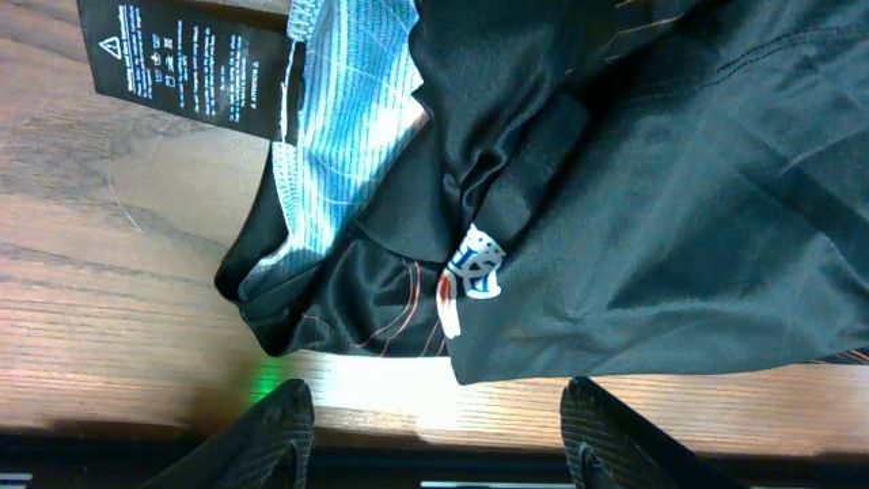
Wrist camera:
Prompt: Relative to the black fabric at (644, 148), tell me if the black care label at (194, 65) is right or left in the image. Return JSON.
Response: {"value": "left"}

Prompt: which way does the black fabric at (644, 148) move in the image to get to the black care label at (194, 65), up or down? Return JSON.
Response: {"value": "up"}

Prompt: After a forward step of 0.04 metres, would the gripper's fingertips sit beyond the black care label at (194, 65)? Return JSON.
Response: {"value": false}

